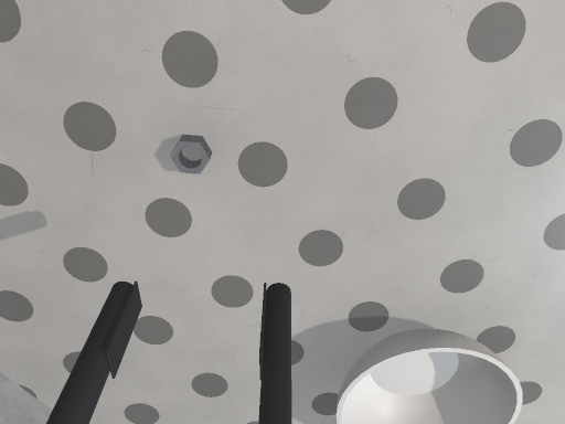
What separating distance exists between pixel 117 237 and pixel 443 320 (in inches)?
7.63

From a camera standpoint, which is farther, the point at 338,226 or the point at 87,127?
the point at 338,226

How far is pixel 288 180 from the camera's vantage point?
23.3 centimetres

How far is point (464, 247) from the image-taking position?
0.831ft

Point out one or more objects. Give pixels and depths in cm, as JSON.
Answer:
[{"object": "nut", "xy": [185, 162], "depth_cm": 22.3}, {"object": "bowl", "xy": [429, 382], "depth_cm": 30.3}]

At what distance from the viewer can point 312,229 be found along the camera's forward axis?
247mm

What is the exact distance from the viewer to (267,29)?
0.196m

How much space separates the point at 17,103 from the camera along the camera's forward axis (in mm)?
212

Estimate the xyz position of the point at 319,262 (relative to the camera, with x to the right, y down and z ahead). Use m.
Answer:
(0.020, 0.028, 0.258)

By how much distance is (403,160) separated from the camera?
0.745 feet

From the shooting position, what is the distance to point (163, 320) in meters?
0.281

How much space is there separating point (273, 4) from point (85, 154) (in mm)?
112

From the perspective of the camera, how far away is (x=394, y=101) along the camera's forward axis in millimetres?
212

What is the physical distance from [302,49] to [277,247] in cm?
10.4

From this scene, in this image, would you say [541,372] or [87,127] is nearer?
[87,127]

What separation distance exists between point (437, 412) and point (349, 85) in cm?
22.2

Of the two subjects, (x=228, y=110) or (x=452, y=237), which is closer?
(x=228, y=110)

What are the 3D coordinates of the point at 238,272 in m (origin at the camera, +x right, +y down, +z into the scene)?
(-0.024, 0.034, 0.262)
